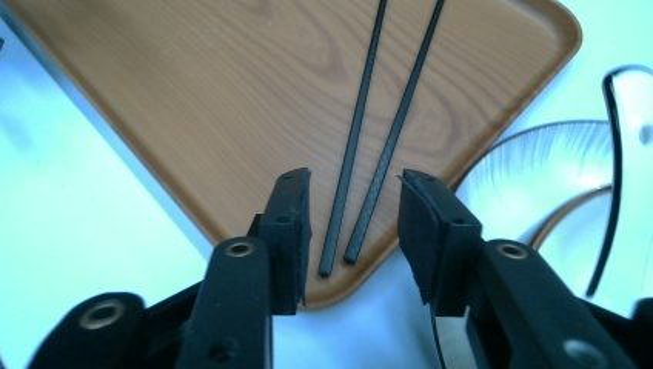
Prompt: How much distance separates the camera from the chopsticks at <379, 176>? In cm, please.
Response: 17.8 centimetres

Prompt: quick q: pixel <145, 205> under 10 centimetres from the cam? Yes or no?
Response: no

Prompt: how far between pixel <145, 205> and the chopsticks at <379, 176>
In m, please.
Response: 0.122 metres

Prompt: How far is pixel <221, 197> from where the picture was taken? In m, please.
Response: 0.172 metres

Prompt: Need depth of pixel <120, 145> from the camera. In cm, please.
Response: 18.4 centimetres

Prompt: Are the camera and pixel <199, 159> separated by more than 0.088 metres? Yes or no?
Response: yes

